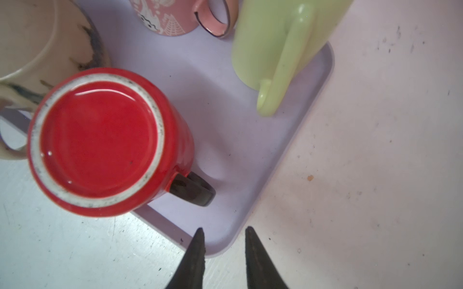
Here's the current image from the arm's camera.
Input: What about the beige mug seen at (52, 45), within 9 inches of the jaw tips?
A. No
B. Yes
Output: B
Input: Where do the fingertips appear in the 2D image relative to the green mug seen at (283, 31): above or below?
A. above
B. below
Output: B
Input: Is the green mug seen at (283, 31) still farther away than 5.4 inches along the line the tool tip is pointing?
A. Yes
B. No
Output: B
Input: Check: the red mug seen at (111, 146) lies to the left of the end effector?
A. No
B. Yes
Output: B
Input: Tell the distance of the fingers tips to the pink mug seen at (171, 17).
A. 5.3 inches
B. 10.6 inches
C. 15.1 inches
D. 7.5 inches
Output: D
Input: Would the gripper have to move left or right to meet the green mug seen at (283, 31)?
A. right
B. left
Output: A
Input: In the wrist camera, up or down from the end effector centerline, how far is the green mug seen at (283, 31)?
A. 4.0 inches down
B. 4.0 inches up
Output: B
